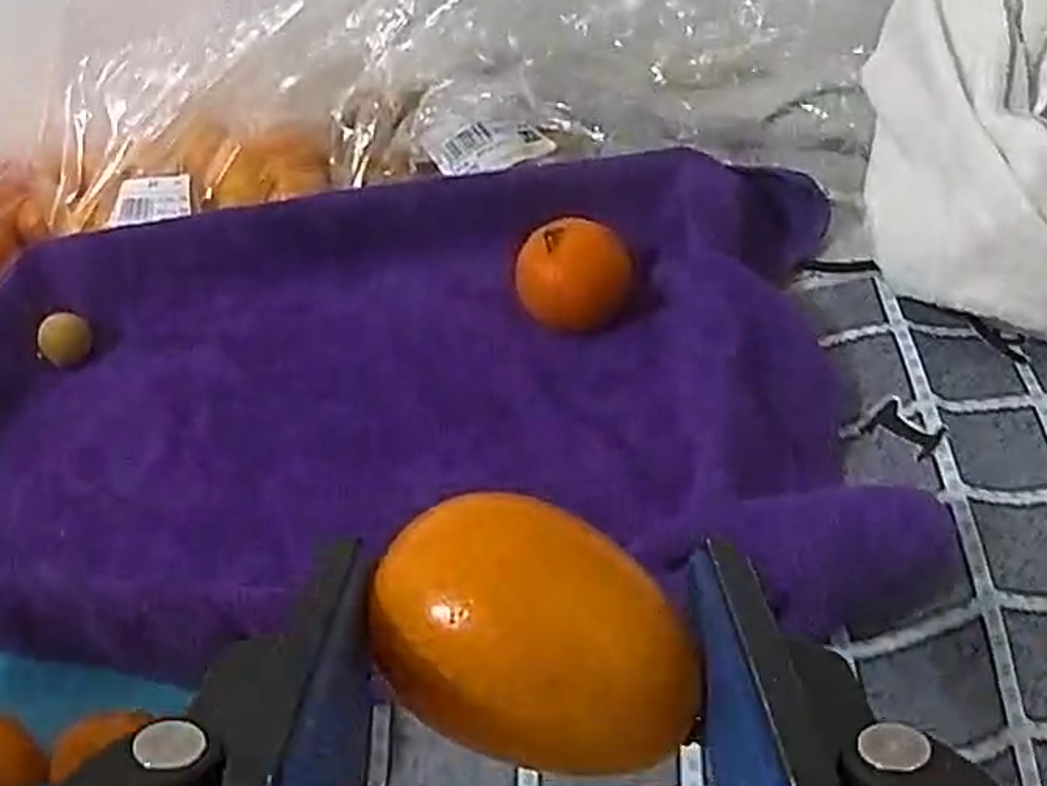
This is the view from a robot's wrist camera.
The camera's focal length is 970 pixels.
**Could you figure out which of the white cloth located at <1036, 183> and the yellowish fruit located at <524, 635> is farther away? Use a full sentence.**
As for the white cloth located at <1036, 183> and the yellowish fruit located at <524, 635>, the farther away is the white cloth.

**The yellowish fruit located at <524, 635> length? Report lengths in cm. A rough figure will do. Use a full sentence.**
Based on the photo, the length of the yellowish fruit located at <524, 635> is estimated at 4 centimetres.

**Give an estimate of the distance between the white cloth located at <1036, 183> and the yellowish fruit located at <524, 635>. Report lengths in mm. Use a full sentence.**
Measured in 3D, the distance from the white cloth located at <1036, 183> to the yellowish fruit located at <524, 635> is 251 millimetres.

